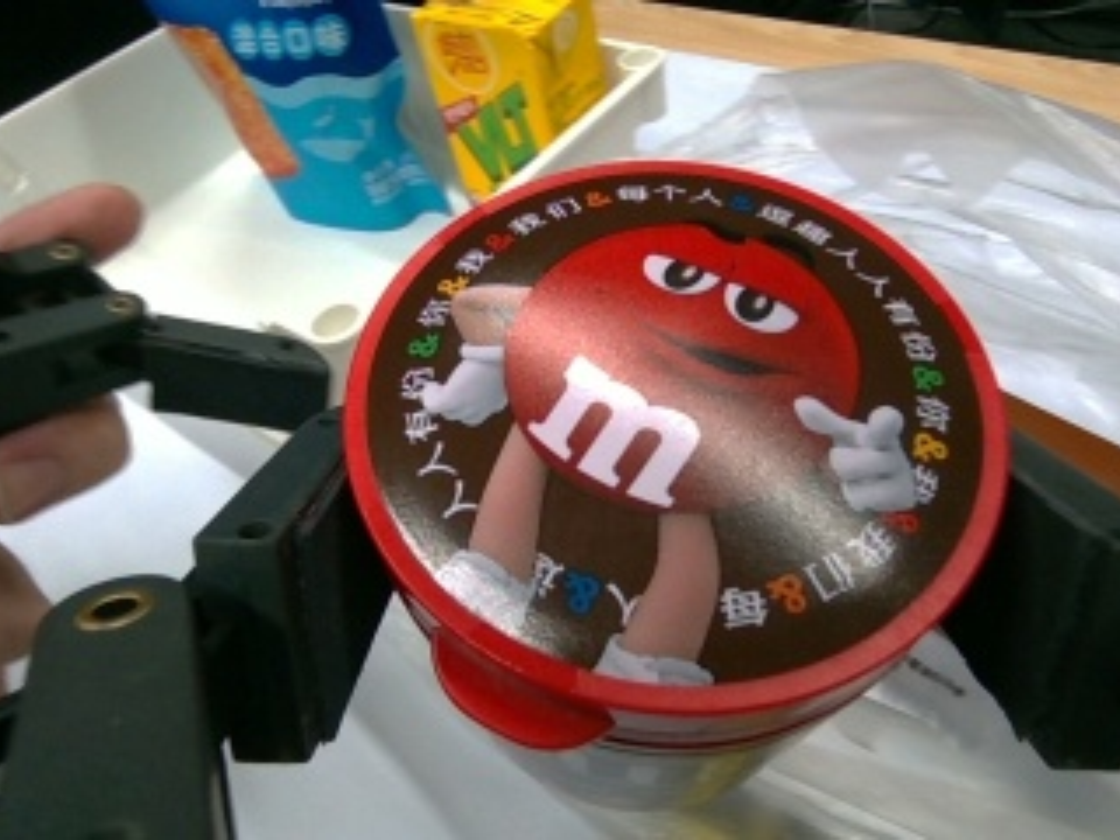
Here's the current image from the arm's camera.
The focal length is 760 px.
distance between the yellow lemon-tea drink carton at pixel (516, 57) and the red round lid at pixel (680, 428): 258 mm
the red round lid width, estimated: 66 mm
the yellow lemon-tea drink carton range from camera: 291 mm
